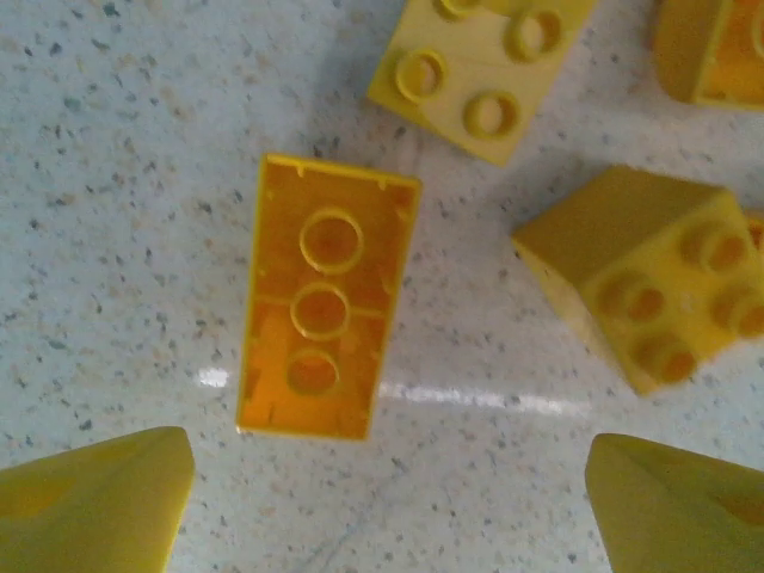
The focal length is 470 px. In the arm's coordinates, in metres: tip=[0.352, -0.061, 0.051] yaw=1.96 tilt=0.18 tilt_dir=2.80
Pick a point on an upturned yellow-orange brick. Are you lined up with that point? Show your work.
Upturned yellow-orange brick: pixel (325, 297)
Where the gripper would land: (379, 407)
Error right in the image ≈ -0.011 m
Error up in the image ≈ 0.027 m
Image right, in the arm's axes = (cos(yaw), sin(yaw)) = (cos(1.96), sin(1.96)) = (-0.379, 0.925)
Image up, in the arm's axes = (-sin(yaw), cos(yaw)) = (-0.925, -0.379)
Move = error right × image right + error up × image up = -0.011 × (-0.379, 0.925) + 0.027 × (-0.925, -0.379) = (-0.021, -0.020) m
Goal = tip + move = (0.352, -0.061) + (-0.021, -0.020) = (0.331, -0.081) m
Distance to move = √((-0.021)² + (-0.020)²) = 0.029 m
Lined up (within 0.02 m)? 0.029 ≥ 0.02, so no
